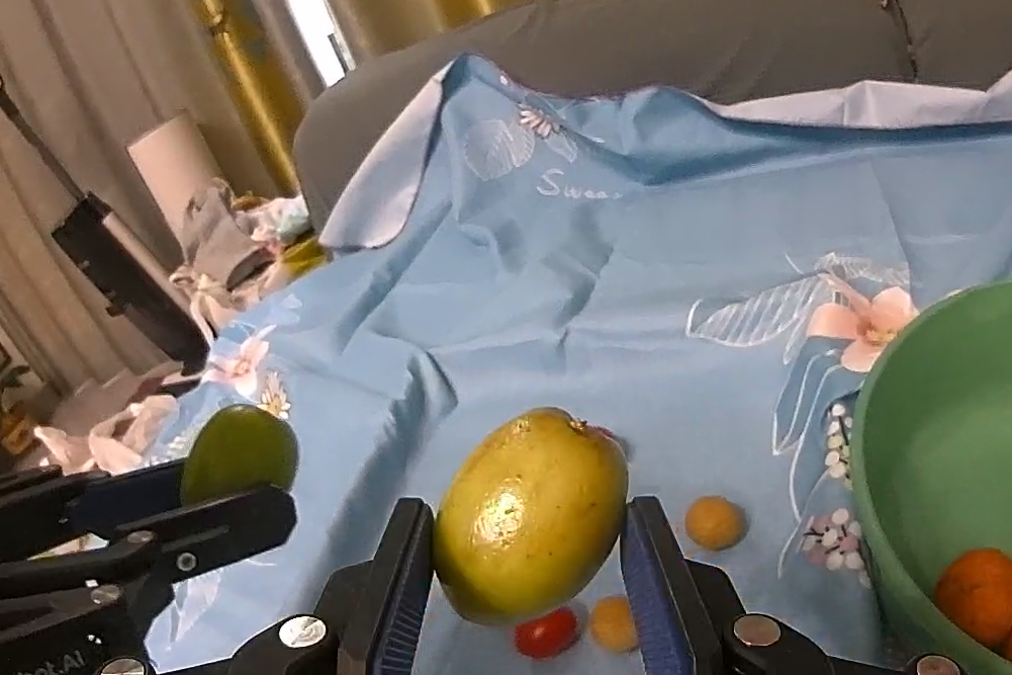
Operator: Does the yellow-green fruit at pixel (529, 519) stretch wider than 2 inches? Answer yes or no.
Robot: No.
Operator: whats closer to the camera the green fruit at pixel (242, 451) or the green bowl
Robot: green fruit
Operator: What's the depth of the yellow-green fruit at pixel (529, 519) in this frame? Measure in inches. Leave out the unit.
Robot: 4
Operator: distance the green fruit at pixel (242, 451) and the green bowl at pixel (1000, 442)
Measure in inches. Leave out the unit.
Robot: 13
